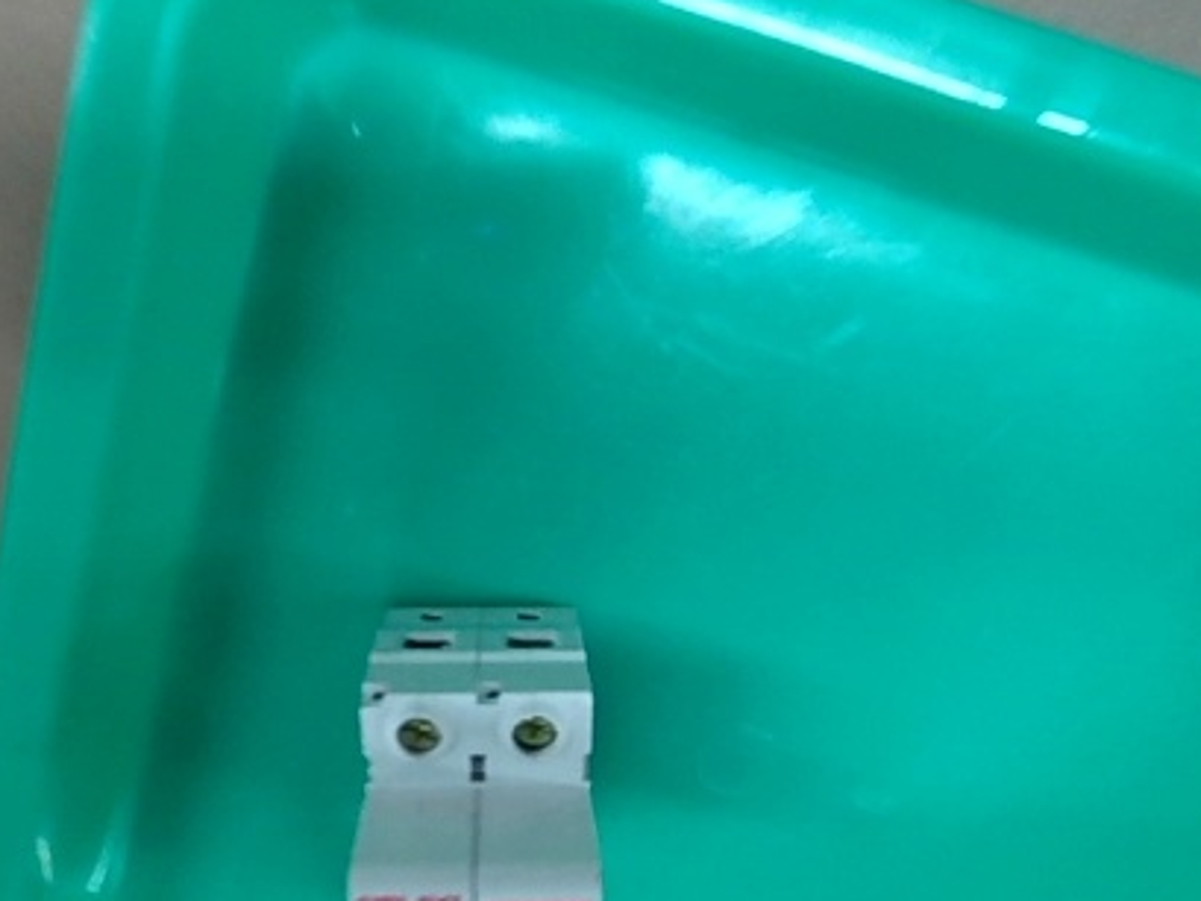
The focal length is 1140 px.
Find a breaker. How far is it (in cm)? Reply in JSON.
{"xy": [477, 878], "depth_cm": 16.1}
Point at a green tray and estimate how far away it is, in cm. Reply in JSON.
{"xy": [1017, 588], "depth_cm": 21.1}
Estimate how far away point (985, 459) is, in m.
0.204
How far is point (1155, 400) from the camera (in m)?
0.200
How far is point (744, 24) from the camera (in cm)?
15.8
